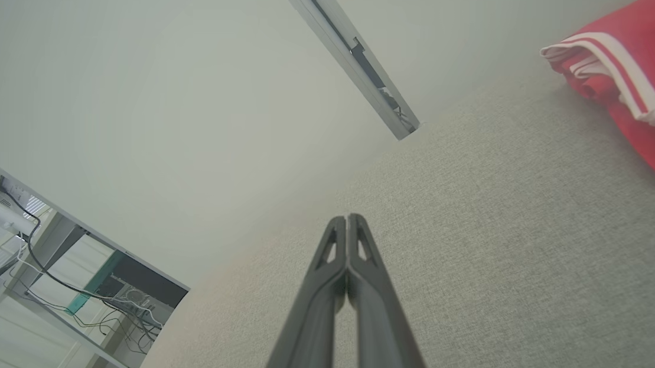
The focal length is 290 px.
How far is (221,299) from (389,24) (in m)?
0.644

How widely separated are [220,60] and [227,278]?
50.2cm

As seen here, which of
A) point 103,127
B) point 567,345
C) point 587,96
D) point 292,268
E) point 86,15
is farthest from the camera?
point 103,127

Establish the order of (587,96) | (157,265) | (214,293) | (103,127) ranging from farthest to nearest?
1. (157,265)
2. (103,127)
3. (214,293)
4. (587,96)

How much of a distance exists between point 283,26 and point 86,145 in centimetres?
66.4

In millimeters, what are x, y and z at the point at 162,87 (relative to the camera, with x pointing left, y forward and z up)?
(414, 756, 241)

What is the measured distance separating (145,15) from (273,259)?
63.1 centimetres

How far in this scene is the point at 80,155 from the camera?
0.876 metres

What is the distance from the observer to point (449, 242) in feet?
0.789

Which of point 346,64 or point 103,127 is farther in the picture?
point 103,127

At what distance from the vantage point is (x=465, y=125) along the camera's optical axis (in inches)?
14.06

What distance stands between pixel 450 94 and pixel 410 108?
99mm

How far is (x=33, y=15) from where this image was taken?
0.694 m

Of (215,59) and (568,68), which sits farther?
(215,59)

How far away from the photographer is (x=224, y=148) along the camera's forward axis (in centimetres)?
82.3

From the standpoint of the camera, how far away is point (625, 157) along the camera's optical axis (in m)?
0.187

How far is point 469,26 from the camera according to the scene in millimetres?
611

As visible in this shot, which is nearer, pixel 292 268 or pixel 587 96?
pixel 587 96

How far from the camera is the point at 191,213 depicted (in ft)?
3.098

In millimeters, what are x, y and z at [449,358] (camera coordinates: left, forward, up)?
(-80, 181, -116)

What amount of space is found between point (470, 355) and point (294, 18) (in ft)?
2.270

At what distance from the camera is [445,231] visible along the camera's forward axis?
0.252 m

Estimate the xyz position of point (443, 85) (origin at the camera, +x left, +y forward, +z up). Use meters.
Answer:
(-0.274, 0.682, 0.233)
